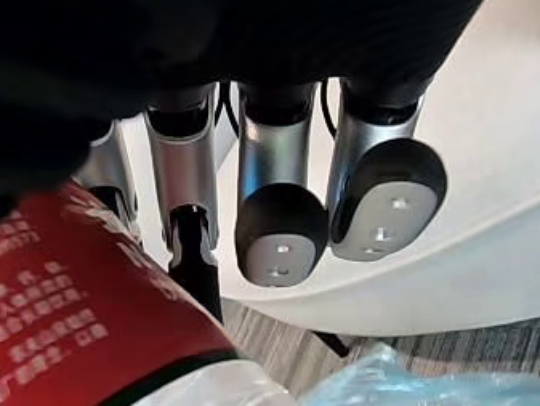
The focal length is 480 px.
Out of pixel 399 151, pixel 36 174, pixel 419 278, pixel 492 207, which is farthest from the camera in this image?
pixel 419 278

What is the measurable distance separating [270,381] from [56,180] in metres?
0.045

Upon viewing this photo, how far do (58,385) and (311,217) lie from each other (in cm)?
7.3

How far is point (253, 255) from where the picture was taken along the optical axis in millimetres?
119

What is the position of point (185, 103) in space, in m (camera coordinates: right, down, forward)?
(-0.019, -0.022, 0.109)

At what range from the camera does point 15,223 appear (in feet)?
0.255

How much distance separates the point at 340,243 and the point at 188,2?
0.259ft

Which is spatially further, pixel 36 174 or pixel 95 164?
pixel 95 164

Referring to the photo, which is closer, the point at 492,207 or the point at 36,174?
the point at 36,174

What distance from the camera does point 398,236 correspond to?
0.118 meters

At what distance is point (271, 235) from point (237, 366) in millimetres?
47

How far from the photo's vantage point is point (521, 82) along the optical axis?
28.9 centimetres

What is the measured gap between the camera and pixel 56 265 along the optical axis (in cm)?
7.3

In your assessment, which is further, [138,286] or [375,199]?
[375,199]

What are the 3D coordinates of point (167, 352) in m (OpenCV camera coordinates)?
(-0.015, 0.021, 0.067)

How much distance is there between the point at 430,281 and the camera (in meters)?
0.419

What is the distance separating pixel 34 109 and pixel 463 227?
13.37 inches

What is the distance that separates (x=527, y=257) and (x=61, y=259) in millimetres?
371

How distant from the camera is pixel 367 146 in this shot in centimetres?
10.7

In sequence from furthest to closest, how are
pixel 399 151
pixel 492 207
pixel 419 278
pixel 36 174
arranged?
pixel 419 278
pixel 492 207
pixel 399 151
pixel 36 174

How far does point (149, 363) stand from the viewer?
0.212 feet

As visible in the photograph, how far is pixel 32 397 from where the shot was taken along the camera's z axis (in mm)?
59

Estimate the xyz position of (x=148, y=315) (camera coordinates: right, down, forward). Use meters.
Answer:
(-0.019, 0.017, 0.072)
